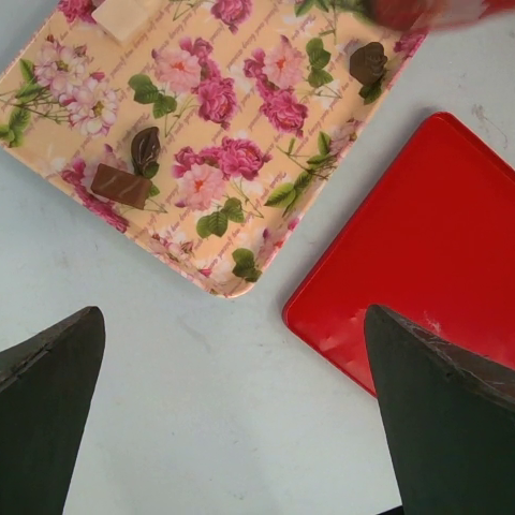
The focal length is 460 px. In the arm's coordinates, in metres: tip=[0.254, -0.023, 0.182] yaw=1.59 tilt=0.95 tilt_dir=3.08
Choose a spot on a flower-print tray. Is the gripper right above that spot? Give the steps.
Flower-print tray: at (229, 75)
Spot straight below the gripper: (208, 298)
Error right in the image ≈ 0.014 m
Error up in the image ≈ 0.158 m
Image right, in the arm's axes = (cos(yaw), sin(yaw)) = (cos(1.59), sin(1.59)) = (-0.019, 1.000)
Image up, in the arm's axes = (-sin(yaw), cos(yaw)) = (-1.000, -0.019)
Move = error right · image right + error up · image up = 0.014 · (-0.019, 1.000) + 0.158 · (-1.000, -0.019) = (-0.158, 0.011) m
New position = tip + move = (0.254, -0.023) + (-0.158, 0.011) = (0.096, -0.012) m
Distance to move = √((-0.158)² + 0.011²) = 0.158 m
Lined up (within 0.02 m)? 0.158 ≥ 0.02, so no
